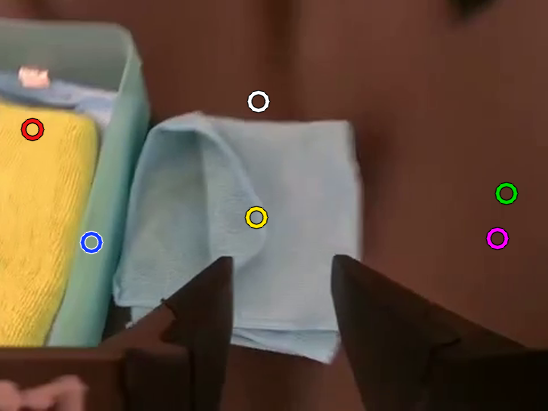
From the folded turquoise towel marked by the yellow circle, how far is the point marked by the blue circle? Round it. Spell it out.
Ten centimetres

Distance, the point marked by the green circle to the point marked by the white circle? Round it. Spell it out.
Nineteen centimetres

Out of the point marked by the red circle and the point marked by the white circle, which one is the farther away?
The point marked by the white circle

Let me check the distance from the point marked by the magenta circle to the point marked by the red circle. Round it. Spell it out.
Thirty-two centimetres

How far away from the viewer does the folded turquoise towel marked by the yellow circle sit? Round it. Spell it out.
Twenty-five centimetres

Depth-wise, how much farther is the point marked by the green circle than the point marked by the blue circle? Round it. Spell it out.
Five centimetres

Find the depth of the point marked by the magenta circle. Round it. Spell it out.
Twenty-six centimetres

